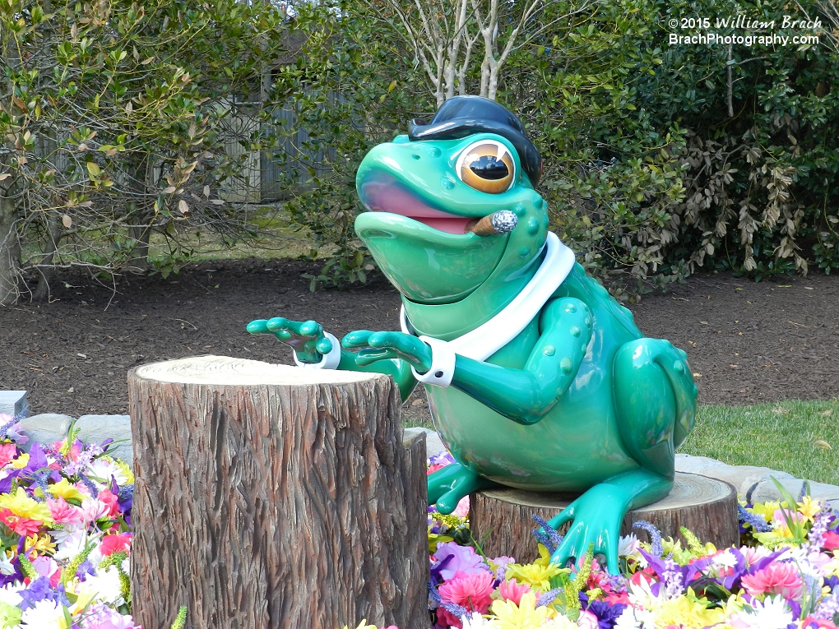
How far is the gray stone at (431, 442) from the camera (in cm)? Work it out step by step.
Edge pixels: (404, 428), (447, 450)
Physical size ≈ 21.0 cm
Size in pixels = √((447 - 404)² + (450 - 428)²) = 48 px
Focal length ≈ 870 px
Distance = focal length × physical size / size in pixels = 870 × 21.0 / 48 = 380.6 cm
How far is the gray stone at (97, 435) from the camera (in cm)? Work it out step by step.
Edge pixels: (77, 436), (131, 436)
Physical size ≈ 23.7 cm
Size in pixels = 131 - 77 = 54 px
Distance = focal length × physical size / size in pixels = 870 × 23.7 / 54 = 381.8 cm
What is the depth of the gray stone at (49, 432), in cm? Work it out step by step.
Edge pixels: (25, 433), (72, 420)
Physical size ≈ 21.4 cm
Size in pixels = √((72 - 25)² + (433 - 420)²) = 49 px
Distance = focal length × physical size / size in pixels = 870 × 21.4 / 49 = 380.0 cm
